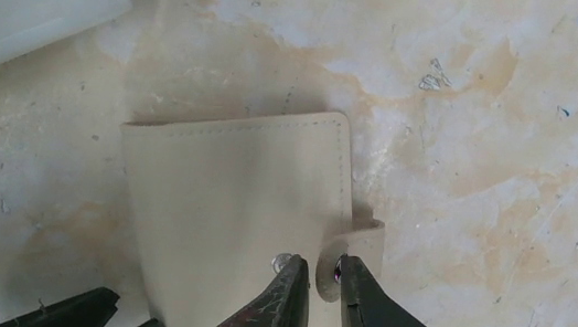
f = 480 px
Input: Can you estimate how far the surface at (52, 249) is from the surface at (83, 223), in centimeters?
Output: 1.5 cm
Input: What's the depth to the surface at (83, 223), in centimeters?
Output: 17.9 cm
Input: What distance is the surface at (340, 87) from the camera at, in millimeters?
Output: 174 mm
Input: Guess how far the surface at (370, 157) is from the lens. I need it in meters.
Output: 0.180 m
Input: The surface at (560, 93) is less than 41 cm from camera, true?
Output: yes
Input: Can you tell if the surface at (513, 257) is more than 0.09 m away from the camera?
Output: yes
